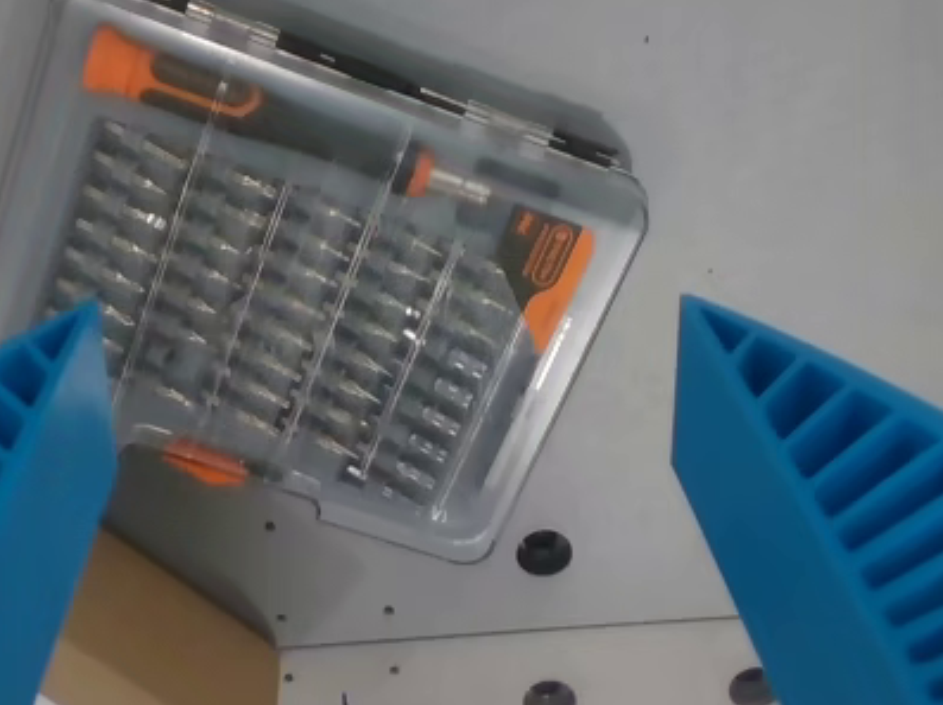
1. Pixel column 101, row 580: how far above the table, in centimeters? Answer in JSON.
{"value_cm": 3.0}
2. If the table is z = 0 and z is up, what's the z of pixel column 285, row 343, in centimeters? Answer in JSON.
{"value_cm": 2.0}
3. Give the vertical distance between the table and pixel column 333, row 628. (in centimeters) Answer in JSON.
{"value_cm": 0.0}
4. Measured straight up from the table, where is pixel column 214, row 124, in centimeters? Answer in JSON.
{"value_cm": 1.9}
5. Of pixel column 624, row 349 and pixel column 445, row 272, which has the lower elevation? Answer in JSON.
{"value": "pixel column 624, row 349"}
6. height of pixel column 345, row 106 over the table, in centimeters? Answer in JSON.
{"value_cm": 1.8}
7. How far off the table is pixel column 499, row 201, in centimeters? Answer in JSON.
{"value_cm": 2.1}
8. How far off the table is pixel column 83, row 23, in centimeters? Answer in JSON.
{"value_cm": 1.5}
